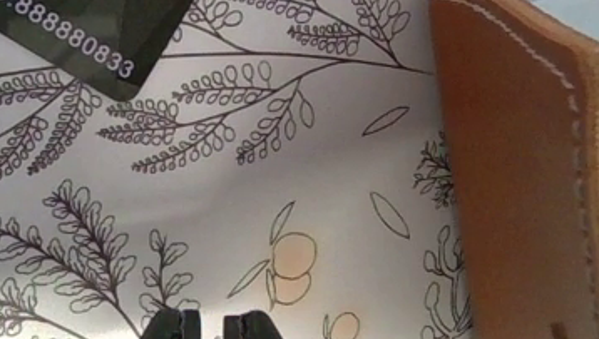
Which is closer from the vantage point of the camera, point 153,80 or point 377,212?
point 153,80

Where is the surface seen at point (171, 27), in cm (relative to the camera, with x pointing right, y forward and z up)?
(-2.0, 10.9, 2.2)

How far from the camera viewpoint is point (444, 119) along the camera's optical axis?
0.141 meters

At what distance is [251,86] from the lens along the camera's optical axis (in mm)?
119

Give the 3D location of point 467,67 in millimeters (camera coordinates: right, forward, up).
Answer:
(28, 127, 18)

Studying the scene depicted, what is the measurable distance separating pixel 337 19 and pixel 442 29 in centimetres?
2.0

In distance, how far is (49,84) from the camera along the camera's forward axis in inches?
3.97

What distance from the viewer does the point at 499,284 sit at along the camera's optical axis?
13.9cm

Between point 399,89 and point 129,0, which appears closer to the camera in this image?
point 129,0

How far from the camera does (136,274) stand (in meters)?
0.116

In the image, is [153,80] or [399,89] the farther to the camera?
[399,89]

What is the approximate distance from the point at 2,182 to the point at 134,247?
0.079ft

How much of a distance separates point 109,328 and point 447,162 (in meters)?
0.072

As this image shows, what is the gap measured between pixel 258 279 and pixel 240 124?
2.8 cm

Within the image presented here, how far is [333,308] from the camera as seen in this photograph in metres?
0.140

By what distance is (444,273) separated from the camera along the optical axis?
0.154 metres

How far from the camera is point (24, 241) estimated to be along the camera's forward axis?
10.5 centimetres

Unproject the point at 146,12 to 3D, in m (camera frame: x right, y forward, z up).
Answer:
(-0.023, 0.106, 0.024)

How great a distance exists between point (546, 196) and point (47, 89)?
0.075 metres

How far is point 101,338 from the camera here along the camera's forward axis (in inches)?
4.56
